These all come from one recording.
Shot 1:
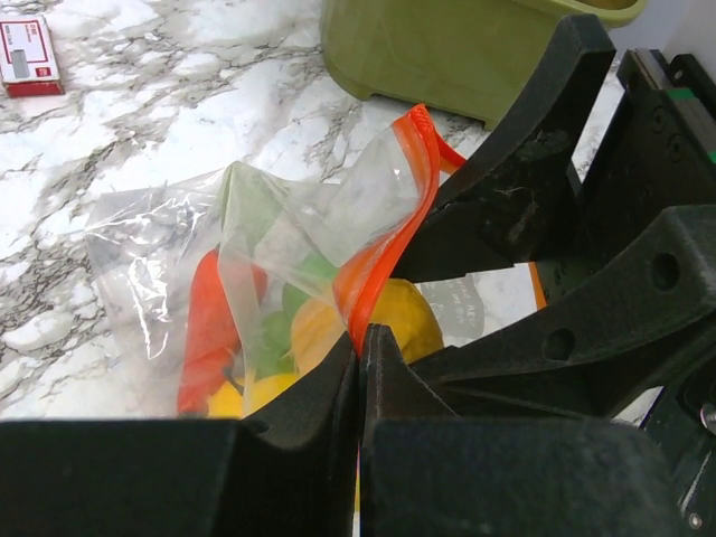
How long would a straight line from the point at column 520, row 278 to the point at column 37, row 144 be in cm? About 41.7 cm.
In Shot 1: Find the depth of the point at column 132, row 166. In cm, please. About 39.7 cm.
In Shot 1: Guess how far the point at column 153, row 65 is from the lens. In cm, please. About 44.2 cm.
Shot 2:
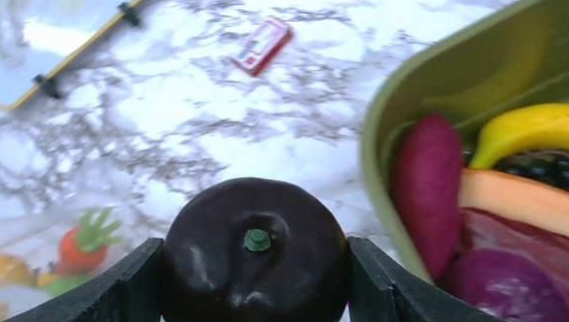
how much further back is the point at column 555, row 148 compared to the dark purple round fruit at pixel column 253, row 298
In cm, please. About 24.2 cm.
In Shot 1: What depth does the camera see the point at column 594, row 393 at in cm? About 14.1 cm.
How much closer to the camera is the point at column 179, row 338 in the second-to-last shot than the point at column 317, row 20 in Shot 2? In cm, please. 17.1 cm.
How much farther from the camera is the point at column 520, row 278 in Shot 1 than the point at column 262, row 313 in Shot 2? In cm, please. 34.0 cm.
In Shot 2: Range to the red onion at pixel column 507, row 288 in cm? About 23.9 cm.
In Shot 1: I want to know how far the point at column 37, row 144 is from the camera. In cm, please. About 38.5 cm.
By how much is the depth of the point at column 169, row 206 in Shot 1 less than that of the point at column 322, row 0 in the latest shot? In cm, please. 14.1 cm.
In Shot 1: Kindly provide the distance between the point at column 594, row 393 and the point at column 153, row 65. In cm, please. About 45.0 cm.
